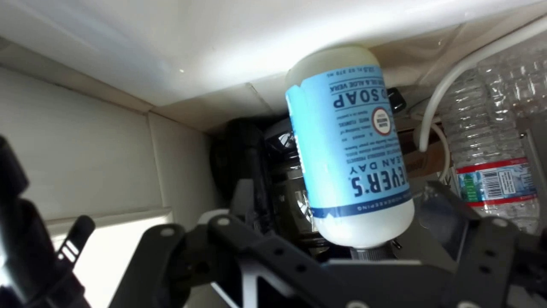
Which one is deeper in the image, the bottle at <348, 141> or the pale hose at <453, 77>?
Farther: the pale hose
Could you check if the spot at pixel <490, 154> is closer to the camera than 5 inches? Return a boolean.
False
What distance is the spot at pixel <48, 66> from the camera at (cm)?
15.7 centimeters, roughly.
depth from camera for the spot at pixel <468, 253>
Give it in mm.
Close to 90 millimeters.
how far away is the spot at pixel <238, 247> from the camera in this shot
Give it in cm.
Close to 9.6 centimeters.
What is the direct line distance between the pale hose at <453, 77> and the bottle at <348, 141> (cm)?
That's roughly 16.5 centimeters.
